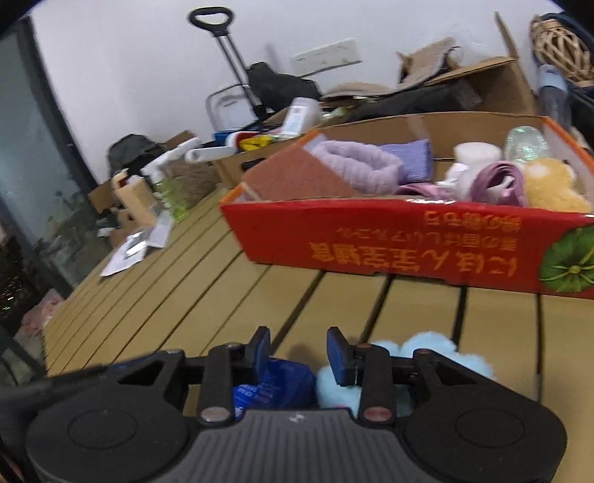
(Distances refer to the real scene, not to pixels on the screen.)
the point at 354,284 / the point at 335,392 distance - 11.2 cm
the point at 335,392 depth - 11.3 cm
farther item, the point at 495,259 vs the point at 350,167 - the point at 350,167
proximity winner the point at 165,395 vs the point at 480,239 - the point at 165,395
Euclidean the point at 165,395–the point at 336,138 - 38.9 cm
